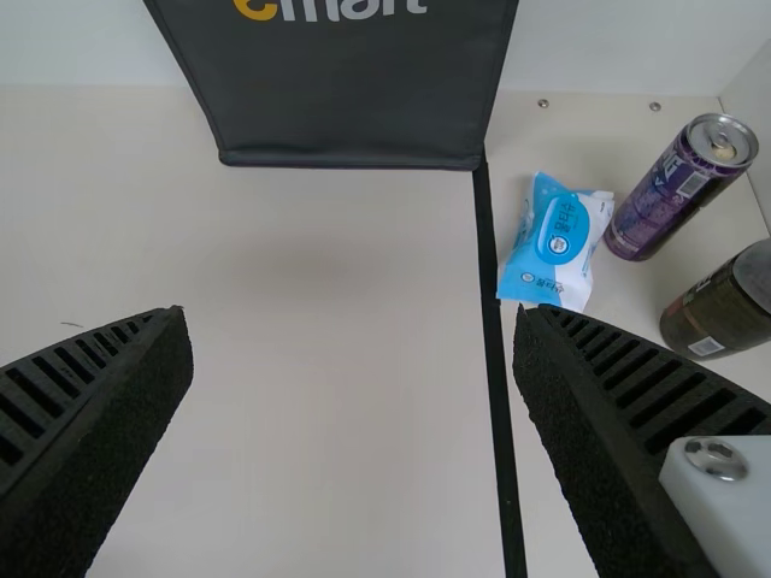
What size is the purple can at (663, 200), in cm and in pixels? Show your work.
Physical size ≈ 15.8 cm
Edge pixels: (613, 251), (741, 123)
Apparent size = √((741 - 613)² + (251 - 123)²) = 181 px
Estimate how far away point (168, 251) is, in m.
0.498
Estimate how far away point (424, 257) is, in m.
0.499
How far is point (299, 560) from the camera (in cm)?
37.9
